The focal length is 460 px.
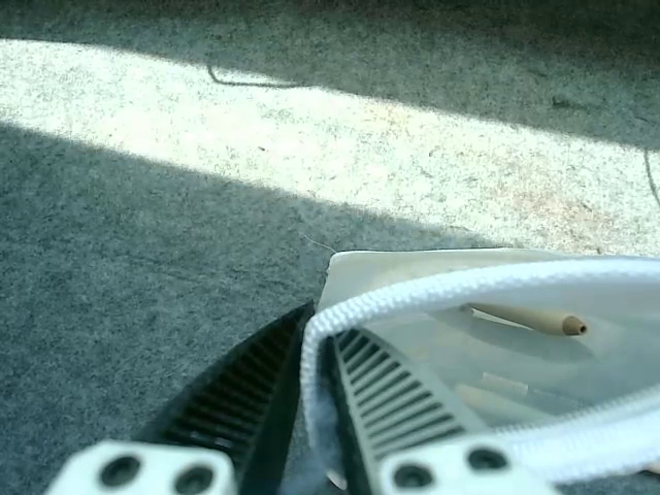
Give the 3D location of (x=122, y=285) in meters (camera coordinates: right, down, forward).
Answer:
(-0.133, 0.023, 0.299)

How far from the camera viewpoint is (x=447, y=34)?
0.332 m

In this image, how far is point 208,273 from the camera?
29.9 centimetres

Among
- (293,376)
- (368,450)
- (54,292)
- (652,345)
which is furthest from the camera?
(54,292)

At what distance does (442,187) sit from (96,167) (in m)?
0.233

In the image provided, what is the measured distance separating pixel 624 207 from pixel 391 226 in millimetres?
154

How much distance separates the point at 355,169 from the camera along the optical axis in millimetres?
312

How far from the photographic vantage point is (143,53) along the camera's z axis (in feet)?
1.086

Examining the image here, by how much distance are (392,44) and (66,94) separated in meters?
0.231

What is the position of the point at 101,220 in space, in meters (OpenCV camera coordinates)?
(-0.150, -0.019, 0.307)

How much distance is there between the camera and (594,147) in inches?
12.39

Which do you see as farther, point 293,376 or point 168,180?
point 168,180

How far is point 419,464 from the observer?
0.247ft

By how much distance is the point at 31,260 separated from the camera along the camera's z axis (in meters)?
0.303

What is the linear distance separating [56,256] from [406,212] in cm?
23.0

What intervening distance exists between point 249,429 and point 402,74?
292 millimetres

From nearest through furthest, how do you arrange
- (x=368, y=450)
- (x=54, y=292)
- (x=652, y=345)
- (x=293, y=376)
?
(x=368, y=450) < (x=293, y=376) < (x=652, y=345) < (x=54, y=292)

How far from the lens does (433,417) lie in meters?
0.089

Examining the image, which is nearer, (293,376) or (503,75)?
(293,376)

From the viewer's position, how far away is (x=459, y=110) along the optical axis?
32.0cm

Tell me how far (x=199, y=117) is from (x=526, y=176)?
22.5 cm

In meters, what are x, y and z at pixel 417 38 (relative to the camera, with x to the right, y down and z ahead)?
(0.062, -0.149, 0.331)

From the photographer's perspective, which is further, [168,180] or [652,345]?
[168,180]
